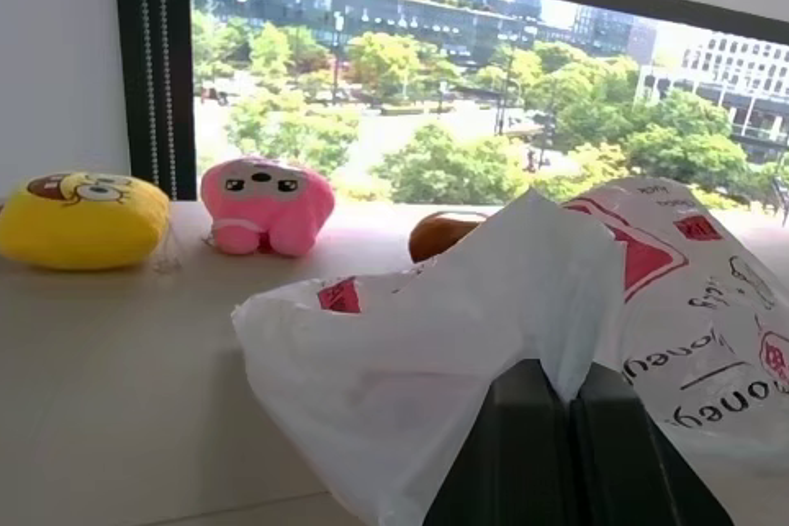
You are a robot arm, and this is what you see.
An arrow in the image starts at the pink toy at pixel (x=272, y=202) and ends at the yellow toy at pixel (x=61, y=222). Ignoring vertical movement, which way does it point, left or right? Left.
Would a leftward swipe starting at the yellow toy at pixel (x=61, y=222), as seen by the camera, head toward the pink toy at pixel (x=272, y=202)? No.
